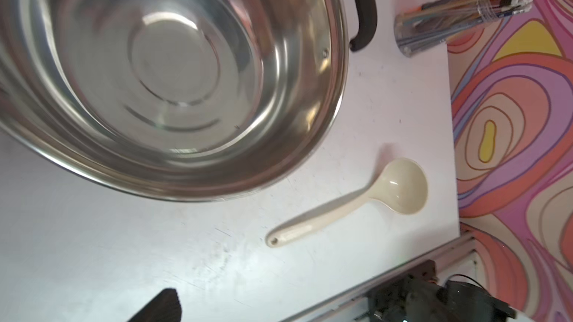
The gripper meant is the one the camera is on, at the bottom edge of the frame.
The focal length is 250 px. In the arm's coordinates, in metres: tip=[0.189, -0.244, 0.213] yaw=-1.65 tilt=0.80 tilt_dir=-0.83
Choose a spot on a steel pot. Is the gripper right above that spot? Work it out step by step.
Steel pot: at (158, 63)
Going straight down, the gripper lands at: (185, 231)
Error right in the picture ≈ -0.030 m
Error up in the picture ≈ 0.161 m
Picture right, in the arm's axes = (cos(yaw), sin(yaw)) = (cos(-1.65), sin(-1.65)) = (-0.079, -0.997)
Picture up, in the arm's axes = (-sin(yaw), cos(yaw)) = (0.997, -0.079)
Move = error right * picture right + error up * picture up = -0.030 * (-0.079, -0.997) + 0.161 * (0.997, -0.079) = (0.163, 0.017) m
Target = tip + move = (0.189, -0.244) + (0.163, 0.017) = (0.352, -0.227) m
Distance to move = sqrt(0.163^2 + 0.017^2) = 0.164 m
Lined up (within 0.02 m)? 0.164 >= 0.02, so no
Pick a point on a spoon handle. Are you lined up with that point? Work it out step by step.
Spoon handle: at (287, 233)
Going straight down, the gripper lands at: (185, 231)
Error right in the picture ≈ 0.126 m
Error up in the picture ≈ -0.015 m
Picture right, in the arm's axes = (cos(yaw), sin(yaw)) = (cos(-1.65), sin(-1.65)) = (-0.079, -0.997)
Picture up, in the arm's axes = (-sin(yaw), cos(yaw)) = (0.997, -0.079)
Move = error right * picture right + error up * picture up = 0.126 * (-0.079, -0.997) + (-0.015) * (0.997, -0.079) = (-0.025, -0.124) m
Target = tip + move = (0.189, -0.244) + (-0.025, -0.124) = (0.164, -0.368) m
Distance to move = sqrt((-0.025)^2 + (-0.124)^2) = 0.126 m
Lined up (within 0.02 m)? 0.126 >= 0.02, so no
